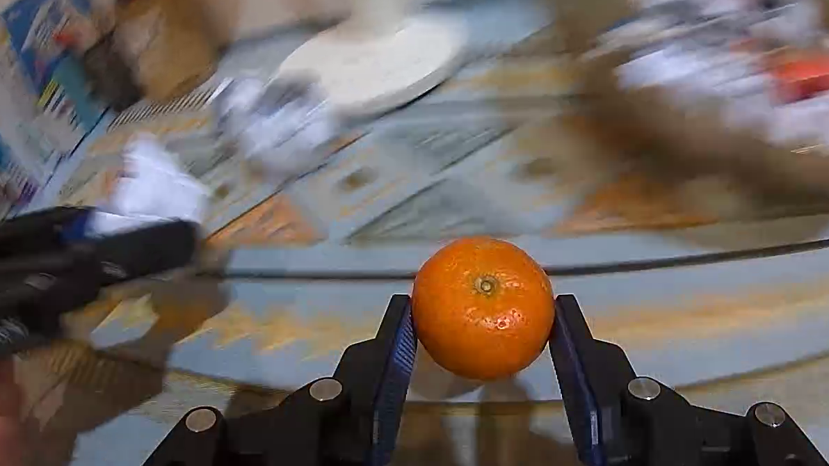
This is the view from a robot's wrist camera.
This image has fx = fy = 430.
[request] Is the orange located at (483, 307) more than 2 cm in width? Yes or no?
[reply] Yes
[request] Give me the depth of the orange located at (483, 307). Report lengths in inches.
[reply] 3.9
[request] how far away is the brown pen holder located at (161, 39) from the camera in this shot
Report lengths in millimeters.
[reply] 331
